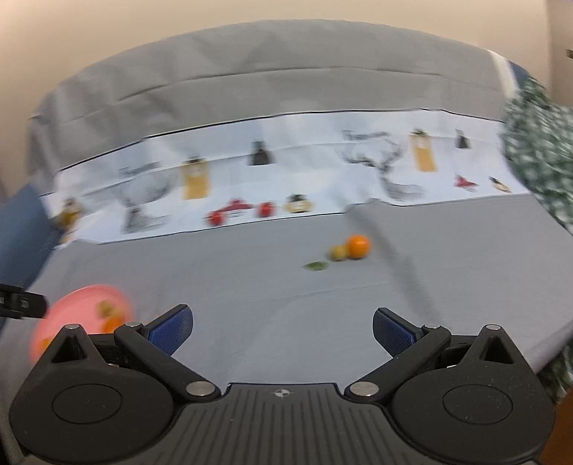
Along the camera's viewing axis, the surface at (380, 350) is 30.3 cm out.
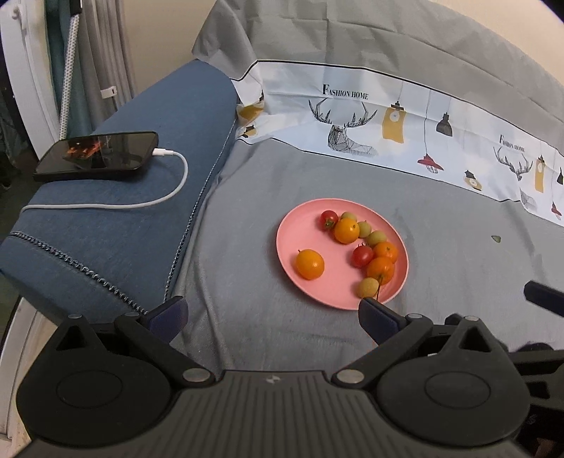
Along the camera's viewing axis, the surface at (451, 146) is 59.9 cm out.
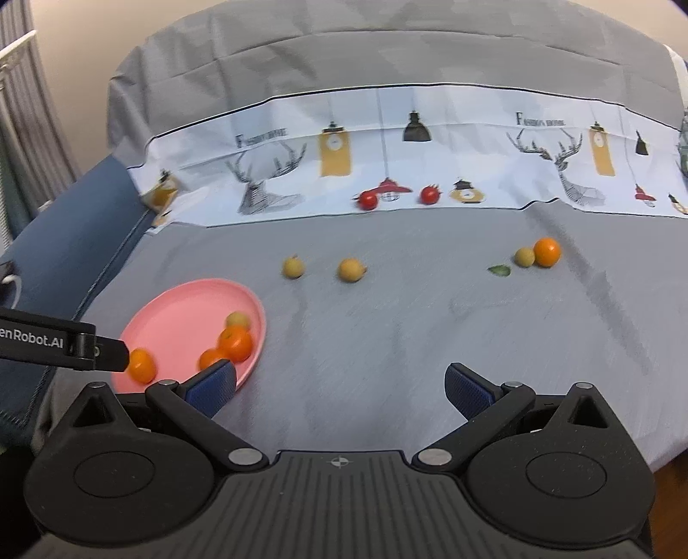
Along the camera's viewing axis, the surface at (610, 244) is 37.3 cm out.
